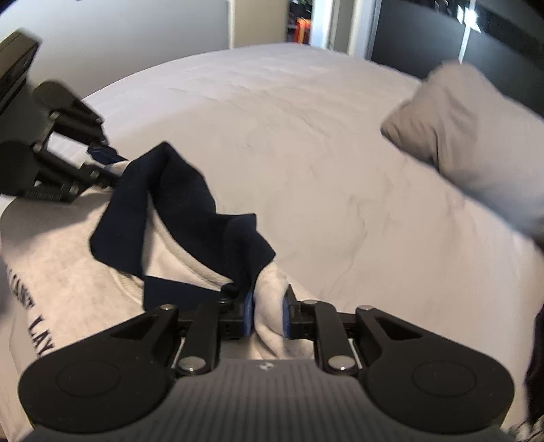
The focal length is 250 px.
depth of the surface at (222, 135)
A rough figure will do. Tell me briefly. The depth of the surface at (222, 135) is 412 millimeters.
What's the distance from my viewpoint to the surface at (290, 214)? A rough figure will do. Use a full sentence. Along the camera's viewing axis, the surface at (290, 214) is 301 millimeters out.
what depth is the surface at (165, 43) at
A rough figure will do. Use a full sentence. Along the camera's viewing axis, the surface at (165, 43) is 1264 millimeters out.
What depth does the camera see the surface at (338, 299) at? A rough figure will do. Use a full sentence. In camera coordinates, the surface at (338, 299) has a depth of 231 millimeters.
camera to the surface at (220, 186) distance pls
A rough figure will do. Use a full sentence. The range from the camera to the surface at (220, 186) is 327 millimeters.
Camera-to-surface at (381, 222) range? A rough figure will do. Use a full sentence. Relative to the camera, the surface at (381, 222) sits at a depth of 300 millimeters.
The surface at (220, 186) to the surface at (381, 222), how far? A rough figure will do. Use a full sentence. The surface at (220, 186) and the surface at (381, 222) are 212 millimeters apart.
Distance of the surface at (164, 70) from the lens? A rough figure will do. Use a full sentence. From the viewpoint of this photo, the surface at (164, 70) is 749 millimeters away.
